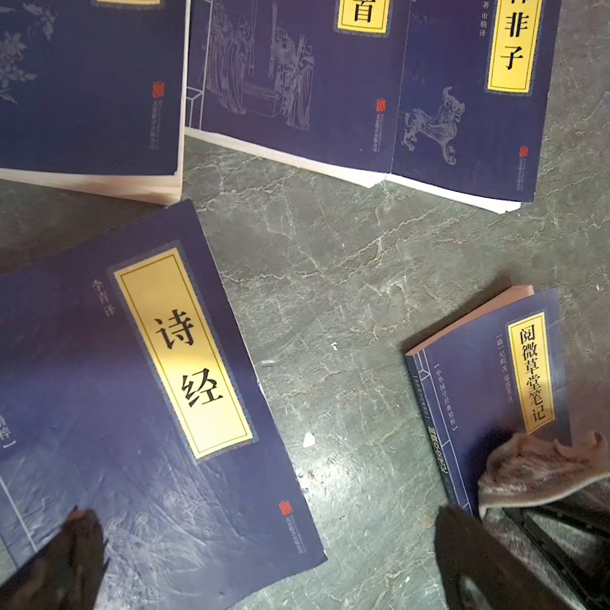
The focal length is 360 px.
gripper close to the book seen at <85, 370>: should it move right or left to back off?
right
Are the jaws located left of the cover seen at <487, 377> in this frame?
yes
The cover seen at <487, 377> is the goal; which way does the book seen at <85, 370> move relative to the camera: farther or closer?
farther
